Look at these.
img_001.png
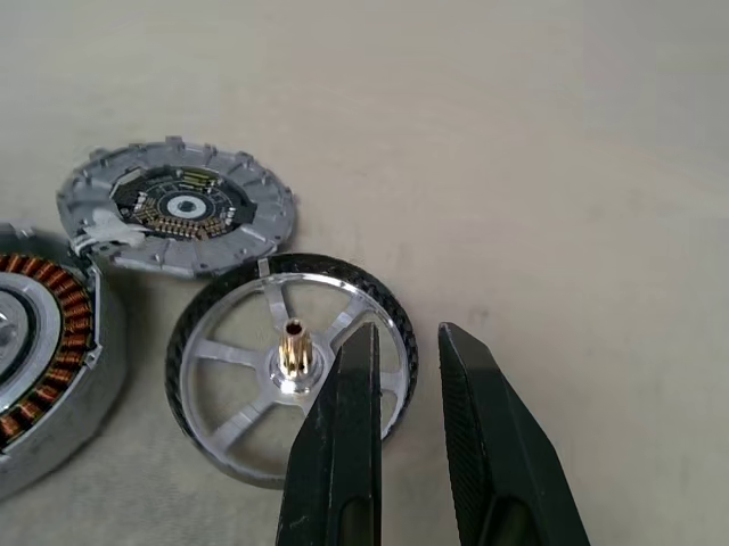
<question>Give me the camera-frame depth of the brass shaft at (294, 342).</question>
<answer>About 12.9 cm.</answer>
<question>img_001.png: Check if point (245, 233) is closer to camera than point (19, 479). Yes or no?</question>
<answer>No.</answer>
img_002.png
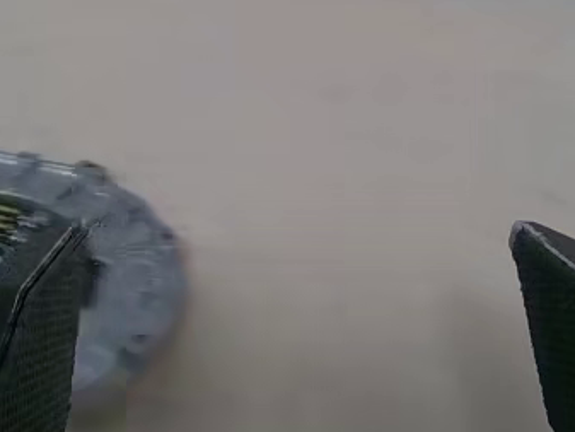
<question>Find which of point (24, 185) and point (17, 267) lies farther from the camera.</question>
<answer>Point (24, 185).</answer>
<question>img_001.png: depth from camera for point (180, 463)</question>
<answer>About 14.0 cm.</answer>
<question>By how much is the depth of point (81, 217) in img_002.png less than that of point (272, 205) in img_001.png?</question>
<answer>6.3 cm.</answer>
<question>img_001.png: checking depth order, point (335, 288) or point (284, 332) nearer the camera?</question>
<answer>Point (284, 332).</answer>
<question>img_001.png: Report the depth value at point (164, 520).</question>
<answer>About 12.9 cm.</answer>
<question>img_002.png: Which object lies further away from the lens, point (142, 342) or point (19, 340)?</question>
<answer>Point (142, 342).</answer>
